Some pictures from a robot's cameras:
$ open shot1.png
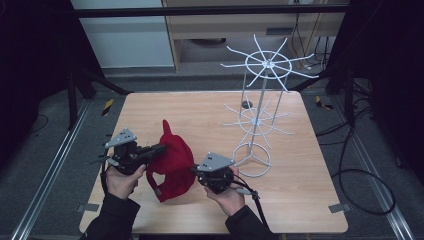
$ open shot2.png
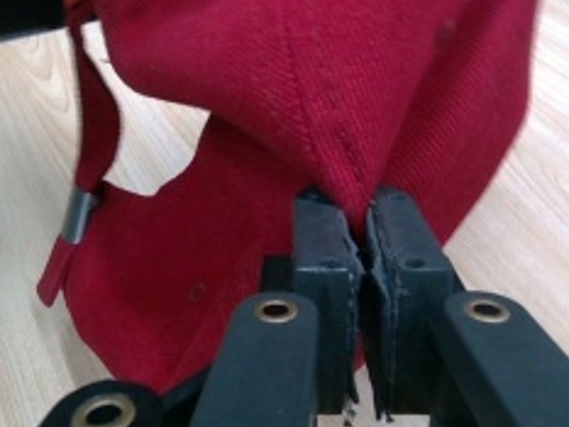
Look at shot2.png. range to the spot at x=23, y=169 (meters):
0.30
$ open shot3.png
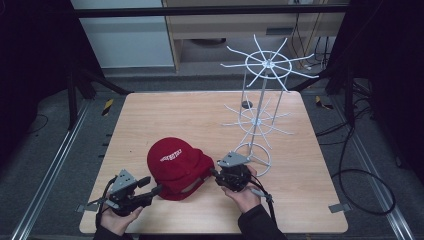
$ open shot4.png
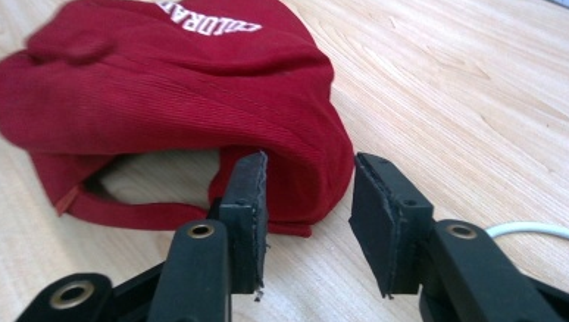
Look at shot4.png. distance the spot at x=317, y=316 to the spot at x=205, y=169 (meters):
0.11
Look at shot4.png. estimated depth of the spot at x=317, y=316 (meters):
0.16
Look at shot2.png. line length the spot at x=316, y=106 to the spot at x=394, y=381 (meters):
0.05
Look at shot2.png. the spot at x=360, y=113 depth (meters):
0.09
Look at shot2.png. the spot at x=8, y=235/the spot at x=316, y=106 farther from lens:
spot at x=8, y=235
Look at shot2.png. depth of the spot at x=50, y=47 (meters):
0.38
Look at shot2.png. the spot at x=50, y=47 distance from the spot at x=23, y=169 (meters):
0.13
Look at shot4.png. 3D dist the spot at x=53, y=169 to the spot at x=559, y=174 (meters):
0.32
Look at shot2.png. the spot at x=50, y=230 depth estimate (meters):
0.27
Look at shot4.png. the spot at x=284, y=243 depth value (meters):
0.18
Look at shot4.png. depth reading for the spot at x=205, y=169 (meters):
0.20
